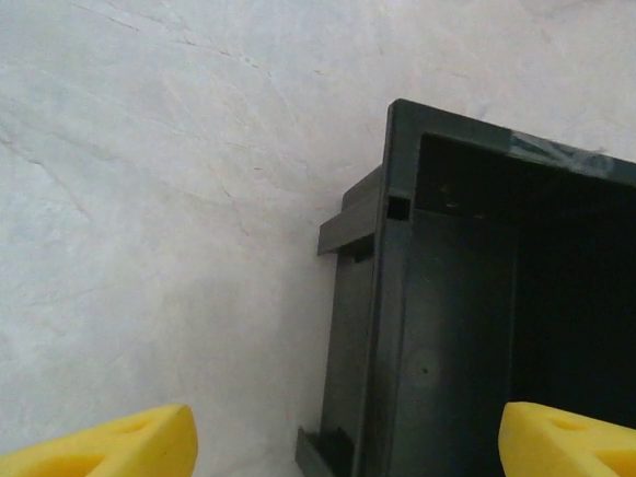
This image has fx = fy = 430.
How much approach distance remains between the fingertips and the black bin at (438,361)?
10.0 cm
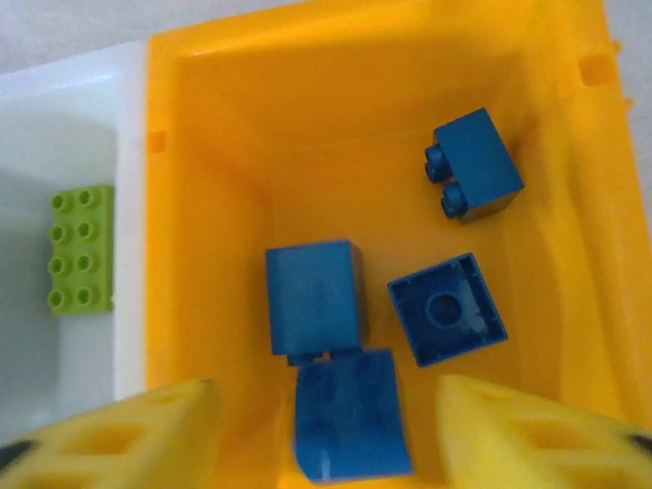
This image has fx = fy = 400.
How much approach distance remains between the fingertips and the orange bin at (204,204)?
4.9 cm
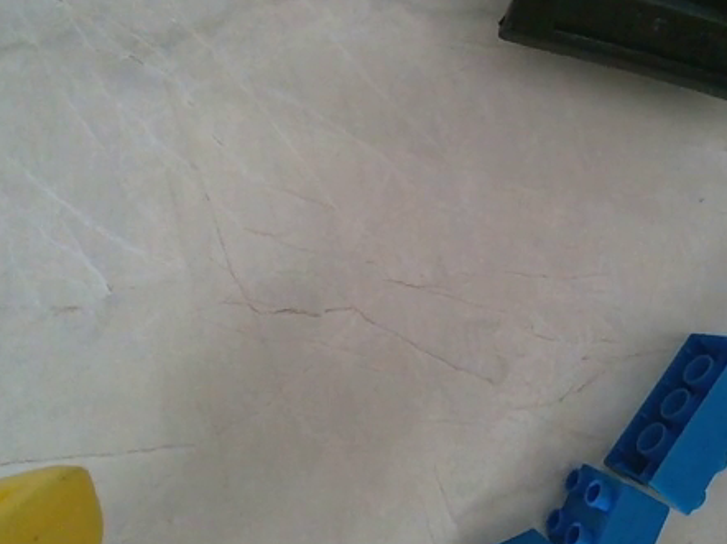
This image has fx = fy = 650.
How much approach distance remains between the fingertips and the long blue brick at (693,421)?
10.7 cm
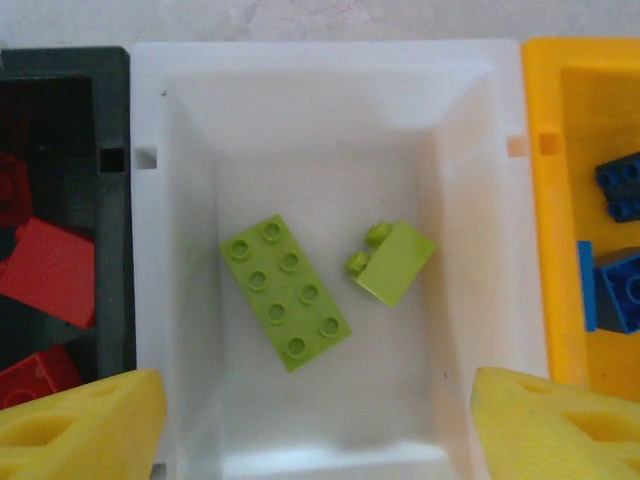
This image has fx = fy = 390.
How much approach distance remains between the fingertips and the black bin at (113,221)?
3.4 cm
